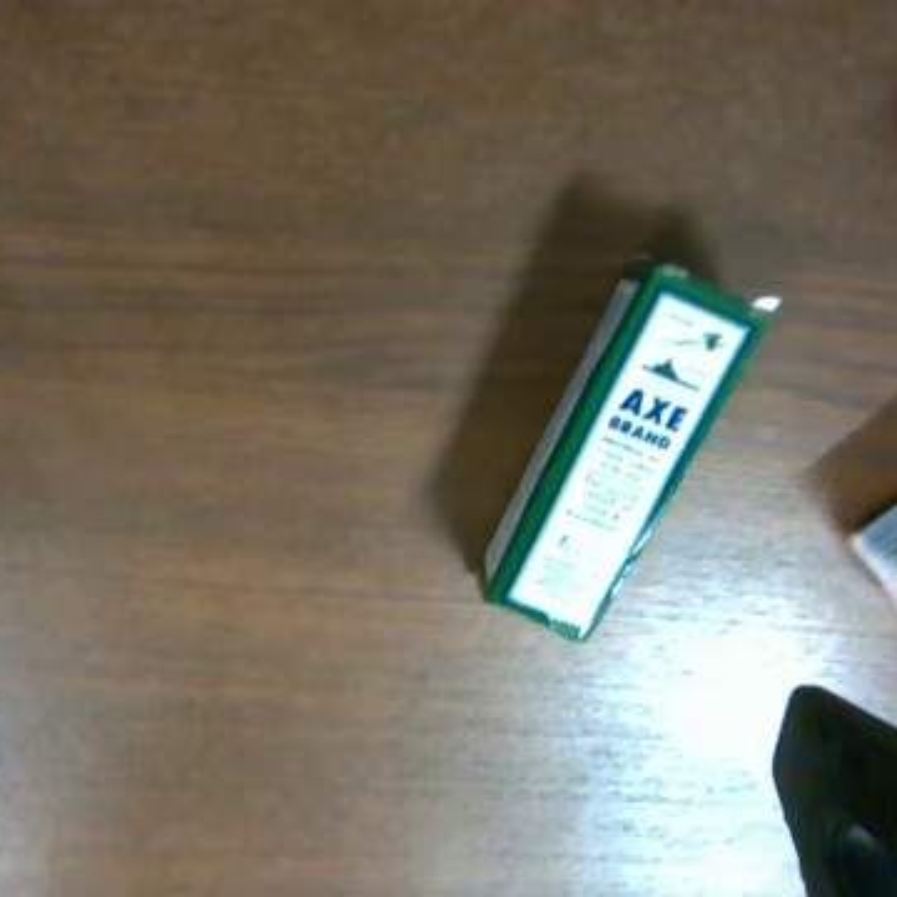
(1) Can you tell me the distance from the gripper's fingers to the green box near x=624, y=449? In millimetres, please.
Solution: 120
